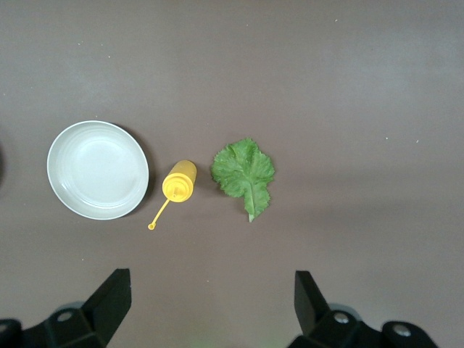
Which one is the hand closer to, the yellow squeeze bottle at (180,180) or the green lettuce leaf at (244,175)?
A: the yellow squeeze bottle
B: the green lettuce leaf
Answer:
A
